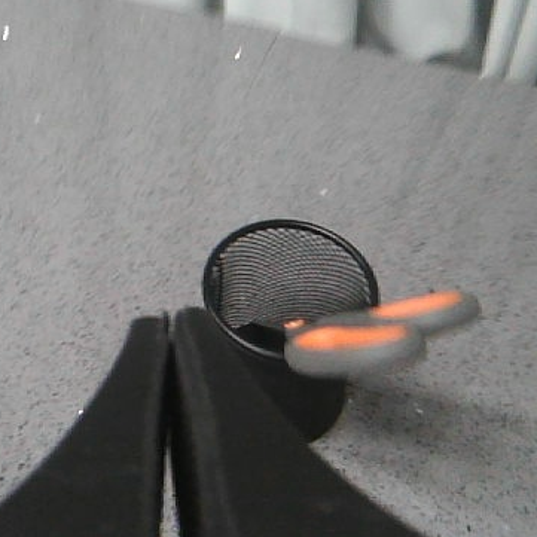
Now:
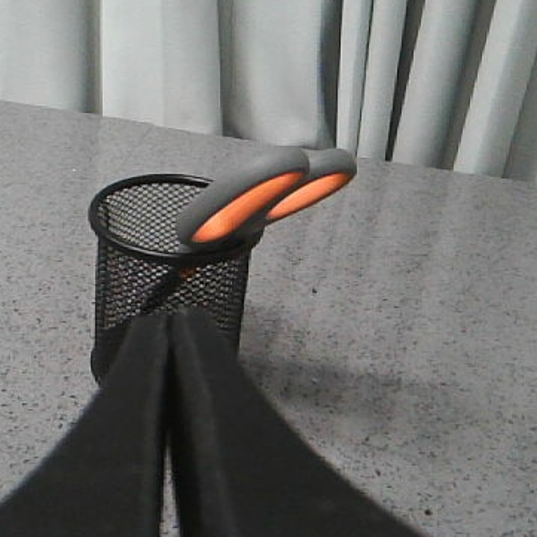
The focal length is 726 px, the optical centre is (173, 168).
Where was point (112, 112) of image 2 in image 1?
[236, 11]
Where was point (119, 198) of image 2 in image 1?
[238, 247]
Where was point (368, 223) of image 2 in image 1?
[503, 189]
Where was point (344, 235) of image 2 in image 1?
[474, 207]
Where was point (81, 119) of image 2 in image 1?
[203, 28]
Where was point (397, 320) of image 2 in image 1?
[515, 334]
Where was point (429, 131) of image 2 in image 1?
out of view
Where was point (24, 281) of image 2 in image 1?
[147, 265]
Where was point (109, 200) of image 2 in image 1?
[228, 254]
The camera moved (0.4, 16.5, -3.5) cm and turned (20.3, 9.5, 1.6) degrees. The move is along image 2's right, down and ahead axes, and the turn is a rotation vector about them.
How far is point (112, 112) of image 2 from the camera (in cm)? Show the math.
Same point in image 1: (236, 11)
Lens distortion: small
Corrected for the turn = (236, 11) rotated by (-20.3, -9.5, -1.6) degrees = (113, 272)
Parallax in y = 272 − 112 = 160 px
Pixels from centre = 272 − 168 = 104 px
Depth = (focal length × move down − pixels from centre × move ahead) ÷ parallax = (726 × 16.5 − 104 × (-3.5)) ÷ 160 = (11979 − (-364)) ÷ 160 = 12343 ÷ 160 = 77.1 cm
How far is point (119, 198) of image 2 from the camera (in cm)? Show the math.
Same point in image 1: (238, 247)
Lens distortion: small
Corrected for the turn = (238, 247) rotated by (-20.3, -9.5, -1.6) degrees = (123, 530)
Parallax in y = 530 − 198 = 332 px
Pixels from centre = 530 − 168 = 362 px
Depth = (focal length × move down − pixels from centre × move ahead) ÷ parallax = (726 × 16.5 − 362 × (-3.5)) ÷ 332 = (11979 − (-1267)) ÷ 332 = 13246 ÷ 332 = 39.9 cm
